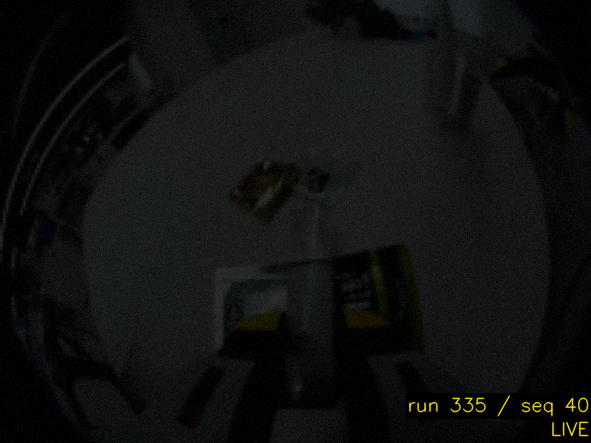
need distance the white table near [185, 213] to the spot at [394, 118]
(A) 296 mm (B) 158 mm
(A) 296 mm

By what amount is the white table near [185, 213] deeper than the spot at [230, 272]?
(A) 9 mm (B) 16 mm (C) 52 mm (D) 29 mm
(C) 52 mm

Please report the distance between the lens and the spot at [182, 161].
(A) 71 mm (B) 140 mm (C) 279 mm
(C) 279 mm

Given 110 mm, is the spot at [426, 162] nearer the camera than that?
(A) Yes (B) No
(B) No

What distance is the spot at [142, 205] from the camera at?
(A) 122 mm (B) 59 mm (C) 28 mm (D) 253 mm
(D) 253 mm

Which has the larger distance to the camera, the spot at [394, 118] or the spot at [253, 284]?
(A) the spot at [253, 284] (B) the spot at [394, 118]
(B) the spot at [394, 118]

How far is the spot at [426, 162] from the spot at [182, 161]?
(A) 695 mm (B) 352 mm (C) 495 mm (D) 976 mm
(B) 352 mm

